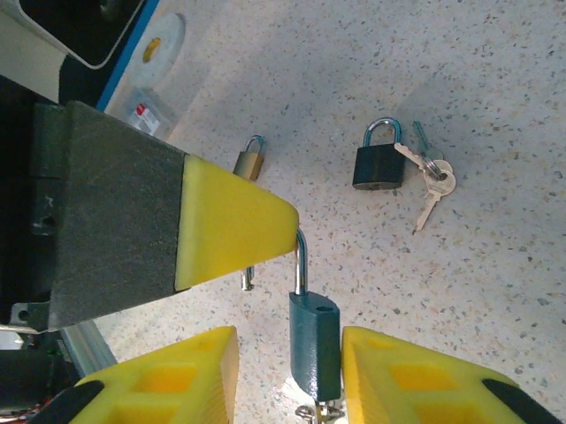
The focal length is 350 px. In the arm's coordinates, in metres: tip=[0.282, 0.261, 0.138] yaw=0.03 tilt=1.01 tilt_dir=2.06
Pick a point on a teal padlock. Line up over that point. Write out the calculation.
Teal padlock: at (315, 340)
Spot straight below the gripper: (289, 343)
Gap right in the picture ~ 0.010 m
Gap up in the picture ~ 0.001 m
Picture right, in the arm's axes = (cos(yaw), sin(yaw)) = (cos(0.03), sin(0.03)) = (1.000, 0.030)
Picture up, in the arm's axes = (-sin(yaw), cos(yaw)) = (-0.030, 1.000)
Move = gap right * picture right + gap up * picture up = 0.010 * (1.000, 0.030) + 0.001 * (-0.030, 1.000) = (0.010, 0.001) m
Goal = tip + move = (0.282, 0.261) + (0.010, 0.001) = (0.292, 0.262) m
Distance to move = sqrt(0.010**2 + 0.001**2) = 0.010 m
Lined up to begin with (within 0.02 m)? 0.010 < 0.02, so yes
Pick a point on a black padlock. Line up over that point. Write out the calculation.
Black padlock: at (378, 163)
Spot straight below the gripper: (289, 343)
Gap right in the picture ~ -0.007 m, ignoring height (the point only appears right of the landing spot because of the viewpoint)
Gap up in the picture ~ 0.113 m
Picture right, in the arm's axes = (cos(yaw), sin(yaw)) = (cos(0.03), sin(0.03)) = (1.000, 0.030)
Picture up, in the arm's axes = (-sin(yaw), cos(yaw)) = (-0.030, 1.000)
Move = gap right * picture right + gap up * picture up = -0.007 * (1.000, 0.030) + 0.113 * (-0.030, 1.000) = (-0.010, 0.113) m
Goal = tip + move = (0.282, 0.261) + (-0.010, 0.113) = (0.272, 0.374) m
Distance to move = sqrt((-0.010)**2 + 0.113**2) = 0.113 m
Lined up to begin with (within 0.02 m)? 0.113 >= 0.02, so no
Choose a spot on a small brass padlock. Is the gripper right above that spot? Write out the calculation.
Small brass padlock: at (250, 162)
Spot straight below the gripper: (289, 343)
Gap right in the picture ~ -0.118 m
Gap up in the picture ~ 0.157 m
Picture right, in the arm's axes = (cos(yaw), sin(yaw)) = (cos(0.03), sin(0.03)) = (1.000, 0.030)
Picture up, in the arm's axes = (-sin(yaw), cos(yaw)) = (-0.030, 1.000)
Move = gap right * picture right + gap up * picture up = -0.118 * (1.000, 0.030) + 0.157 * (-0.030, 1.000) = (-0.123, 0.153) m
Goal = tip + move = (0.282, 0.261) + (-0.123, 0.153) = (0.159, 0.414) m
Distance to move = sqrt((-0.123)**2 + 0.153**2) = 0.196 m
Lined up (within 0.02 m)? 0.196 >= 0.02, so no
